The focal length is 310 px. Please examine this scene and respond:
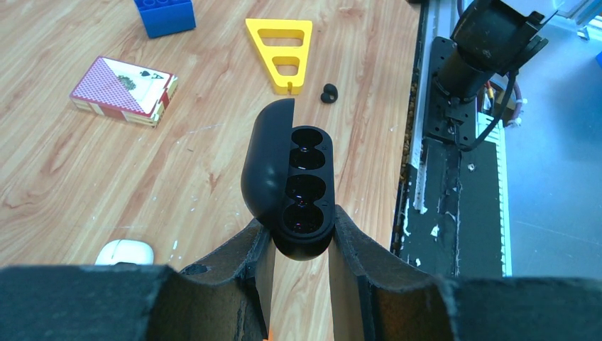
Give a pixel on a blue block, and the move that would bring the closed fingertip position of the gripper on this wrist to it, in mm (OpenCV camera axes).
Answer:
[165, 14], offset (-177, -217, 234)

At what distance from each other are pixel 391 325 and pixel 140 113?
0.35m

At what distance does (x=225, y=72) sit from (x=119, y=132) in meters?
0.15

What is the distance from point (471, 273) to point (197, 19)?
47.8 centimetres

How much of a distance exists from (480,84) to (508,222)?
18.1 centimetres

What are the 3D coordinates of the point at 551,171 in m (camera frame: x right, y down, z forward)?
(0.334, -0.002, 0.414)

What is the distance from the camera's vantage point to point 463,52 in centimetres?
38.7

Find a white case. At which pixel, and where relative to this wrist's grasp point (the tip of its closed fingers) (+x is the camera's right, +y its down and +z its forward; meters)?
[125, 251], offset (-0.157, 0.051, 0.116)

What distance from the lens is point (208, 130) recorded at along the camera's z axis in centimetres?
35.7

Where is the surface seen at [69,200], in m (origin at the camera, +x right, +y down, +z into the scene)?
(-0.233, 0.027, 0.298)

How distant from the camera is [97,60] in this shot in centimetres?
35.1

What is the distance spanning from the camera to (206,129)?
0.36 meters

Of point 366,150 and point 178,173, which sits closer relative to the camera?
point 178,173

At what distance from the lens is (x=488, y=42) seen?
33.4 cm

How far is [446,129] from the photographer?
1.341 ft

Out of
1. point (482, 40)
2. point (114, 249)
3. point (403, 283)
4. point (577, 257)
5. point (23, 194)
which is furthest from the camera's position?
point (577, 257)

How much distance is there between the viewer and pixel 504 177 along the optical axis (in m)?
0.40

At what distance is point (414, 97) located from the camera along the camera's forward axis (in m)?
0.44

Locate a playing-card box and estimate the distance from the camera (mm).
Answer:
(124, 90), 339 mm

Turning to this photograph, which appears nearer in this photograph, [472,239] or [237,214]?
[237,214]

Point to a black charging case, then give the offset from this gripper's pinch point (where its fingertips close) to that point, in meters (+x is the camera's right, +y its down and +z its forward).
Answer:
(302,185), offset (0.000, -0.012, -0.020)
